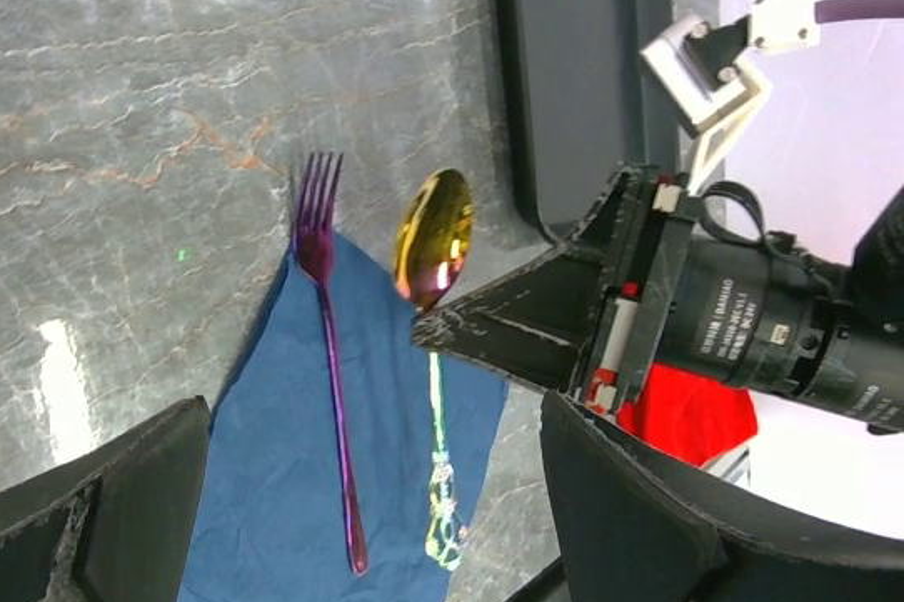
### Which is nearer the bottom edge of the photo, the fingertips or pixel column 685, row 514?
pixel column 685, row 514

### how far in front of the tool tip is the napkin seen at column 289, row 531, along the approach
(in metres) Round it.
0.04 meters

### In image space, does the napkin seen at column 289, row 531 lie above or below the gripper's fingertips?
below

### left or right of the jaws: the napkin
left

